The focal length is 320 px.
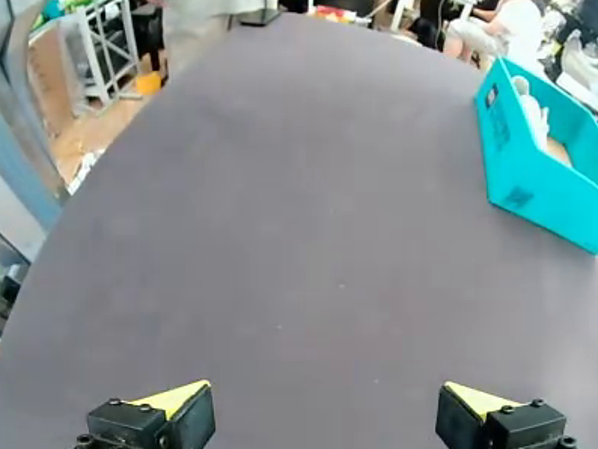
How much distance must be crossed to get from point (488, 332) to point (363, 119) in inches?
15.83

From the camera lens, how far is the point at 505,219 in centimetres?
44.5

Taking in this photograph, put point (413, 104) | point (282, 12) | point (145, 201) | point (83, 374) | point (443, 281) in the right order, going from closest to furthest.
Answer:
point (83, 374) < point (443, 281) < point (145, 201) < point (413, 104) < point (282, 12)

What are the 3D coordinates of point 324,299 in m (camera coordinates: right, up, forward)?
(0.029, -0.084, 0.351)

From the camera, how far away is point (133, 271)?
1.158 ft

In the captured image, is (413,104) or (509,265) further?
(413,104)

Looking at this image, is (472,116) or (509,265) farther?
(472,116)

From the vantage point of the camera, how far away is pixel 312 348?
319mm

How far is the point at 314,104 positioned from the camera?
550mm

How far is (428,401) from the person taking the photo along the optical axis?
289mm

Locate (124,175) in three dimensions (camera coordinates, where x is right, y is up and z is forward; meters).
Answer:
(-0.270, 0.084, 0.436)

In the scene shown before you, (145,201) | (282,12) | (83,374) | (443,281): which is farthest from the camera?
(282,12)

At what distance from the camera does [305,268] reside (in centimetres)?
37.1

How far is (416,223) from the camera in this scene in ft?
1.379

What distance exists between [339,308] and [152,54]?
90.54 inches

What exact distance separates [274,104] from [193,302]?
37.1cm

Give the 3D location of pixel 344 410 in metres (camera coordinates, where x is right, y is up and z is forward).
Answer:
(0.044, -0.190, 0.283)

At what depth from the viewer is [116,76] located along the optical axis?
68.69 inches

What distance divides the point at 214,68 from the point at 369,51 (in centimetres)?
38.2

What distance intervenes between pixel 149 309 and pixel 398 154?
42.9cm

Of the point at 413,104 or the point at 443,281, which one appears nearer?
the point at 443,281

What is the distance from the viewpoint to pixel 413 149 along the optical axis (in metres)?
0.507

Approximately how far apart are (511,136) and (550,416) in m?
0.509
